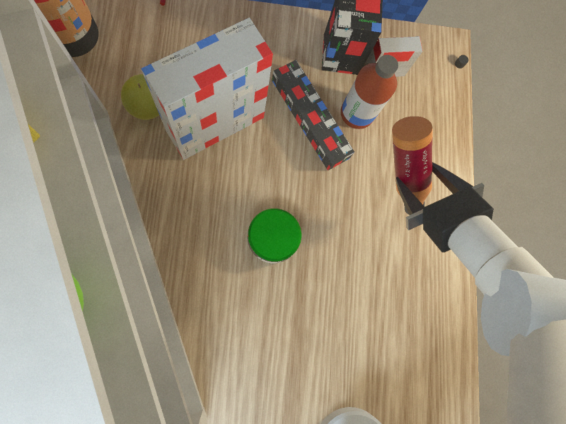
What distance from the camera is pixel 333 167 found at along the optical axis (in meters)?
0.75

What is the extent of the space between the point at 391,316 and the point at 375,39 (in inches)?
17.43

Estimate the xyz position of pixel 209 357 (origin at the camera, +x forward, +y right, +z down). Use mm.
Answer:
(672, -113, 222)

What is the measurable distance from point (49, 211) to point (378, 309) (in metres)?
0.55

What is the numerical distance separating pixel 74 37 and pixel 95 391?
0.63 meters

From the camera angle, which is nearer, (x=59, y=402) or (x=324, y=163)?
(x=59, y=402)

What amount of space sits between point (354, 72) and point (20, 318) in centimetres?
67.6

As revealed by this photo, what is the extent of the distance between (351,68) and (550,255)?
1.38 meters

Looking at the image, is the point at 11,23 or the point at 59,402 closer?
the point at 59,402

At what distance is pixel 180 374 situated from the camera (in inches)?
25.47

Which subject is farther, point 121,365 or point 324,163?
point 324,163

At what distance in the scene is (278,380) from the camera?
2.217ft

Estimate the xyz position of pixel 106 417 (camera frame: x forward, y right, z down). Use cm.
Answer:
(26.5, -10.7, 12.4)

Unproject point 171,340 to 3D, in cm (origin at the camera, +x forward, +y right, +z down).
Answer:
(65.5, -16.6, 19.2)

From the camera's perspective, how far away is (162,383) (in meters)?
0.52

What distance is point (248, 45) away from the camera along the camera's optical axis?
56.6 centimetres

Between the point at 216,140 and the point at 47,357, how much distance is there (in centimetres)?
51.3

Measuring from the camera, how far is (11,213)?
0.915 ft

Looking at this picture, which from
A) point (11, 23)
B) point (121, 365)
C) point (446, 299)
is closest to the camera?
point (121, 365)

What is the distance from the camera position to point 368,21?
2.211 feet

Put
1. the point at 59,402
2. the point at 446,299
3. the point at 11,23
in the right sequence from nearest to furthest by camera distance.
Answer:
the point at 59,402 → the point at 11,23 → the point at 446,299

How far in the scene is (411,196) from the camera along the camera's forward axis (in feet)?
1.89

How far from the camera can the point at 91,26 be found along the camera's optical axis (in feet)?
2.38
